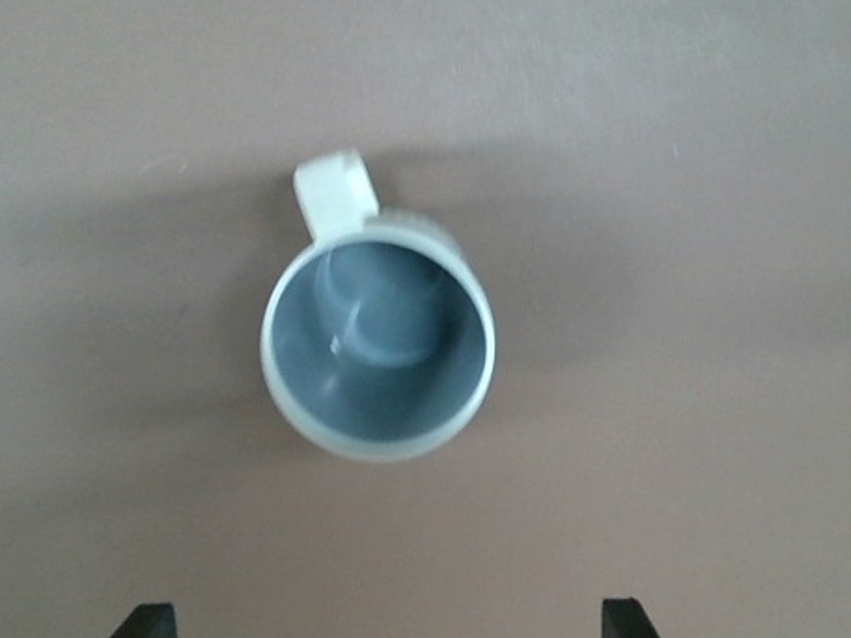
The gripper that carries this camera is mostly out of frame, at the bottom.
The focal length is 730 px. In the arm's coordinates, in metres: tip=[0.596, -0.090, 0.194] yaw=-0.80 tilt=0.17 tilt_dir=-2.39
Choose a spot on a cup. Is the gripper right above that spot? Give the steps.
Cup: at (379, 336)
Spot straight below the gripper: (407, 429)
Gap right in the image ≈ -0.016 m
Gap up in the image ≈ 0.009 m
Image right, in the arm's axes = (cos(yaw), sin(yaw)) = (cos(-0.80), sin(-0.80)) = (0.697, -0.717)
Image up, in the arm's axes = (-sin(yaw), cos(yaw)) = (0.717, 0.697)
Move = gap right * image right + gap up * image up = -0.016 * (0.697, -0.717) + 0.009 * (0.717, 0.697) = (-0.005, 0.018) m
Goal = tip + move = (0.596, -0.090) + (-0.005, 0.018) = (0.591, -0.072) m
Distance to move = sqrt((-0.005)^2 + 0.018^2) = 0.019 m
Lined up (within 0.02 m)? 0.019 < 0.02, so yes
